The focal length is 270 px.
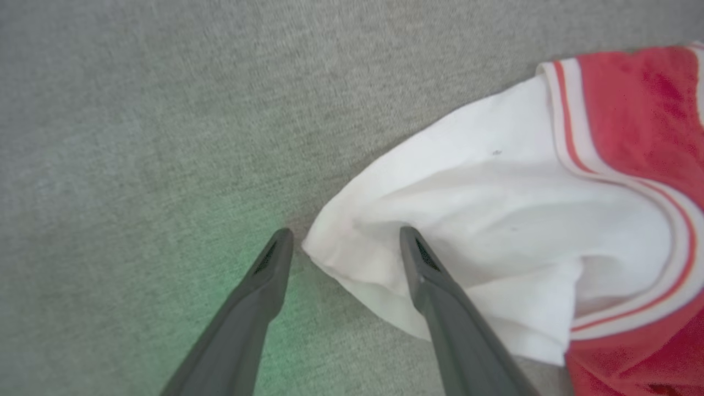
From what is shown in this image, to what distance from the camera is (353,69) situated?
0.413 feet

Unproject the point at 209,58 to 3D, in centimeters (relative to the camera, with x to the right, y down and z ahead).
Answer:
(-6.5, -6.1, 12.2)

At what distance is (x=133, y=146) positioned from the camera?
0.388 feet

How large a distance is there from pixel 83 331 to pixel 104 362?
0.66 inches

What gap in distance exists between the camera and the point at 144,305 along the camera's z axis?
11.6cm

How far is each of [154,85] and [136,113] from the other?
1.5 centimetres

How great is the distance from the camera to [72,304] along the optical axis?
11.4cm

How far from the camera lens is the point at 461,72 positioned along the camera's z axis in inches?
5.09

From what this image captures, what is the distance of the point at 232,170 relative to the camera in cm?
12.0

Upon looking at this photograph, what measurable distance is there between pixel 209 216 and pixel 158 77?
6.8cm

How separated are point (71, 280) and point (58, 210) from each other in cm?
3.2

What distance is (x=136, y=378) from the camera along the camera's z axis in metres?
0.115

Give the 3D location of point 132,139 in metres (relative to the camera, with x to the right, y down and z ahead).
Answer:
(-0.097, -0.023, 0.118)

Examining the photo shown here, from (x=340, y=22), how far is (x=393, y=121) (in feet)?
0.178

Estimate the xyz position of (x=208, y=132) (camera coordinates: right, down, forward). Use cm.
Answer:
(-6.4, -2.6, 12.1)

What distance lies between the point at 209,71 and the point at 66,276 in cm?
11.3

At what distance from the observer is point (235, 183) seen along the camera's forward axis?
12.0 centimetres

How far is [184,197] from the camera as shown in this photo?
119 mm
